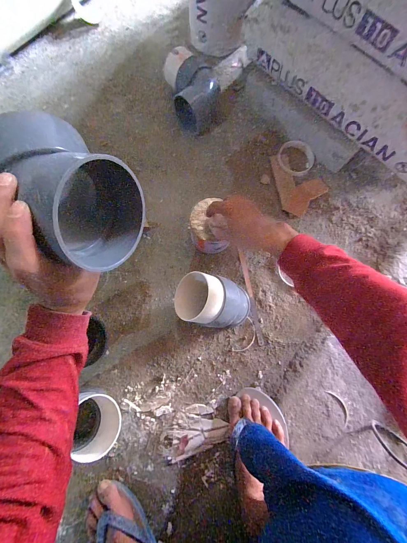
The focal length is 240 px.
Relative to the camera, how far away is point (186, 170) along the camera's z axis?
628 mm

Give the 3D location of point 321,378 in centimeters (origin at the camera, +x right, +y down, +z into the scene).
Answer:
(24.2, 21.9, 49.1)

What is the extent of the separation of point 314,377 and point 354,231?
0.37 metres

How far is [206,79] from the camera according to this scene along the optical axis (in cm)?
60.9

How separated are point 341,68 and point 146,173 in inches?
18.70

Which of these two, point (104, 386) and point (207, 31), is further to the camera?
point (207, 31)

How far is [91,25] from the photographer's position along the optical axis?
75.0 centimetres

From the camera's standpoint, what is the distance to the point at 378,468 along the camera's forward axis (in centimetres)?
46.1

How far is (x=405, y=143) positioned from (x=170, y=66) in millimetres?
578

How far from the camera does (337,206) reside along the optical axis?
609 mm

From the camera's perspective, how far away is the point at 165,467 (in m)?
0.49

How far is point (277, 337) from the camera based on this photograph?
0.54m

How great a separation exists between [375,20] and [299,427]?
2.449 ft

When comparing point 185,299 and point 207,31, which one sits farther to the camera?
point 207,31

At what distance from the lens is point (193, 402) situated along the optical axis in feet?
1.69

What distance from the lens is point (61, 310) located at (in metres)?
0.27

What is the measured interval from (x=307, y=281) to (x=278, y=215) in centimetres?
31.4

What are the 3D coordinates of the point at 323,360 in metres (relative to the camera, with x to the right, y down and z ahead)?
(0.250, 0.184, 0.499)

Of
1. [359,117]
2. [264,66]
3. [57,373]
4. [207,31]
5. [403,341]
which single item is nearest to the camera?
[403,341]

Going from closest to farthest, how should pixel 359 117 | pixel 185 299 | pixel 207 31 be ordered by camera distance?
pixel 185 299 < pixel 359 117 < pixel 207 31

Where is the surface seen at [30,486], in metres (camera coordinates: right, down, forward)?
(-0.175, 0.217, 0.243)

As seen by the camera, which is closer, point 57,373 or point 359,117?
point 57,373

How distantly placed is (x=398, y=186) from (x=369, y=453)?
632 mm
